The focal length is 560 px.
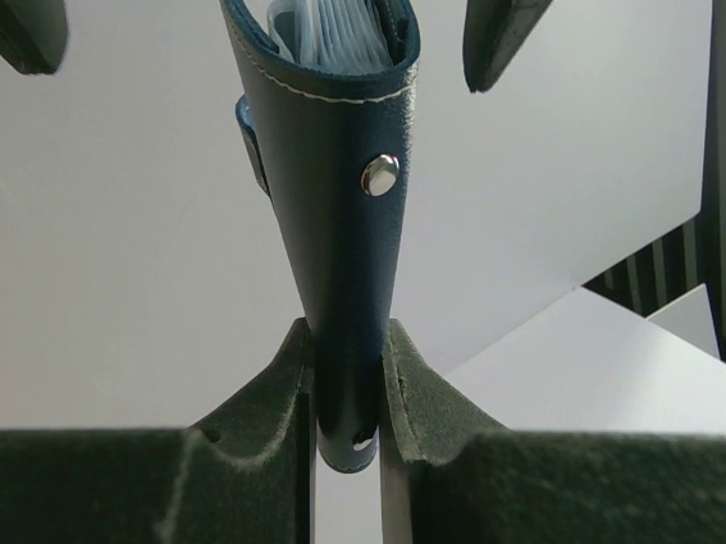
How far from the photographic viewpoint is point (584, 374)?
2.629 feet

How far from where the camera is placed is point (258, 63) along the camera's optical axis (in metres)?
0.08

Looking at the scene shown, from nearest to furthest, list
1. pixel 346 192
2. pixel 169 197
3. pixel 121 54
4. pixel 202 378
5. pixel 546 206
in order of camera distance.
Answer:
pixel 346 192 < pixel 121 54 < pixel 169 197 < pixel 202 378 < pixel 546 206

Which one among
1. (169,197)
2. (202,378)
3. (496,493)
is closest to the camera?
(496,493)

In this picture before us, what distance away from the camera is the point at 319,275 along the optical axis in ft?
0.33

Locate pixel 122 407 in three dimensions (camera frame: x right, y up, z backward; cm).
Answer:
(-29.0, -16.3, -66.2)

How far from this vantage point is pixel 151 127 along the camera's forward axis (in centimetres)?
57.9

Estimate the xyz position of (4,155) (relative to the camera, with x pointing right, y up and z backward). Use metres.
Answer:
(-0.349, 0.113, -0.530)

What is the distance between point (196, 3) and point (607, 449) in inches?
24.59

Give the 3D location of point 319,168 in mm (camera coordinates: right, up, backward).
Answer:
(-7, 15, -83)

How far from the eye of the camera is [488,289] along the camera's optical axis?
84.3 cm

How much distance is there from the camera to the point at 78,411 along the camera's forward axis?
2.104ft

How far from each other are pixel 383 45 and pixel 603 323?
88.1cm

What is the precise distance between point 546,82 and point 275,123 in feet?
2.52

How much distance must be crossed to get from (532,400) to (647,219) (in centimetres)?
40.6

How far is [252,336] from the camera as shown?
70.9 centimetres

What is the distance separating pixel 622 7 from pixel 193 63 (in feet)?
1.96

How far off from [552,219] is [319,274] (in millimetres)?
818

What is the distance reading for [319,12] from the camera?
0.295 feet

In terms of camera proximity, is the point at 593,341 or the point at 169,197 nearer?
the point at 169,197

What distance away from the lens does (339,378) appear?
11.9cm

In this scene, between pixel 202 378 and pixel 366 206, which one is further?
pixel 202 378
